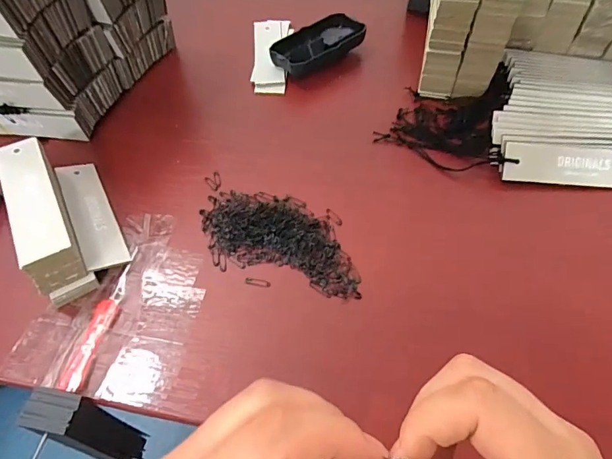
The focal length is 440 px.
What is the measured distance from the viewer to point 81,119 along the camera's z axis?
40.7 cm

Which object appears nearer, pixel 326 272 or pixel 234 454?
pixel 234 454

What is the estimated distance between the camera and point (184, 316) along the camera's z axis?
31.0cm

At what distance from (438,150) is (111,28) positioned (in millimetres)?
332

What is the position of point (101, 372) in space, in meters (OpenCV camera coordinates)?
(-0.135, 0.094, 0.289)

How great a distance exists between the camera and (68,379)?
0.283 metres

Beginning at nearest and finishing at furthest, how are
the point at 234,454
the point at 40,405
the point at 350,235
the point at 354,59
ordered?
the point at 234,454, the point at 40,405, the point at 350,235, the point at 354,59

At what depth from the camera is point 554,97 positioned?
409 millimetres

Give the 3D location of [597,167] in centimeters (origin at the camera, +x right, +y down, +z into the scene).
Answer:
(24.6, -5.2, 36.9)

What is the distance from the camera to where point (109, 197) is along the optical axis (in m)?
0.375

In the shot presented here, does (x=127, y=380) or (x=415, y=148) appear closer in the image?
(x=127, y=380)

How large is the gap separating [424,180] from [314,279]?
5.53 inches

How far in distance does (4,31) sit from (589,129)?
1.578ft

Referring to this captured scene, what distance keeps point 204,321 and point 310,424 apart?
0.569 ft

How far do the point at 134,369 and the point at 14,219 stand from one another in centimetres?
13.3

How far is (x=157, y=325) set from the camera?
30.8 centimetres

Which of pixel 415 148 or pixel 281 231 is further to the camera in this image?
pixel 415 148

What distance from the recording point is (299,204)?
0.368 metres

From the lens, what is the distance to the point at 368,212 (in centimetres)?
37.0

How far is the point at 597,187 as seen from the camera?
14.59 inches

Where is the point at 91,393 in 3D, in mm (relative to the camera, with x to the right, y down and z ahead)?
(-138, 105, 282)

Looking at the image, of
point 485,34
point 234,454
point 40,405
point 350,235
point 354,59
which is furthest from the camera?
point 354,59

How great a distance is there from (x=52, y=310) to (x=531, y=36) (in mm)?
488
